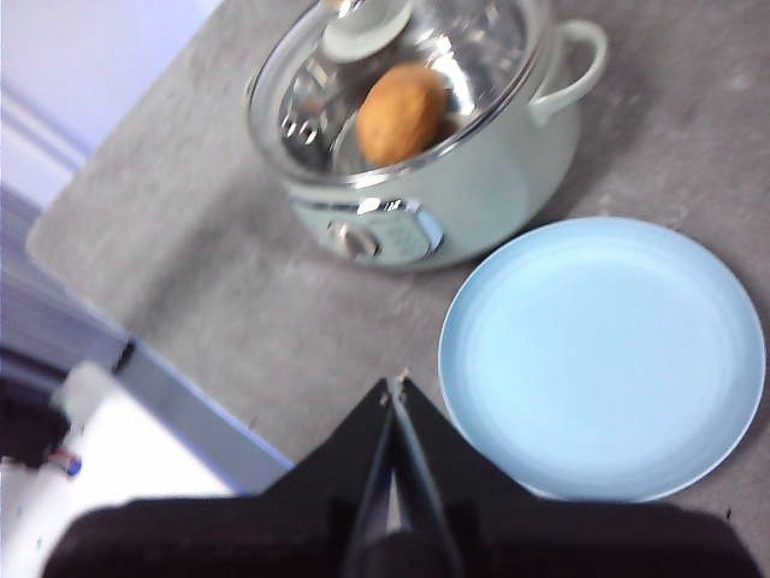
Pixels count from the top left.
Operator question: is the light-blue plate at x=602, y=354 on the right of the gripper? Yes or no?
Yes.
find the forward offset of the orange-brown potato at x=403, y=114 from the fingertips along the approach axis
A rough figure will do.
33 cm.
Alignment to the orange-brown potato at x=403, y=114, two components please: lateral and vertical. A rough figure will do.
Right: 1 cm, up: 4 cm.
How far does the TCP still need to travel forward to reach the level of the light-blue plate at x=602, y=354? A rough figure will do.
21 cm.
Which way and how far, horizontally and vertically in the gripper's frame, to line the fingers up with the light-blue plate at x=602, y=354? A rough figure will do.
Right: 14 cm, down: 10 cm.
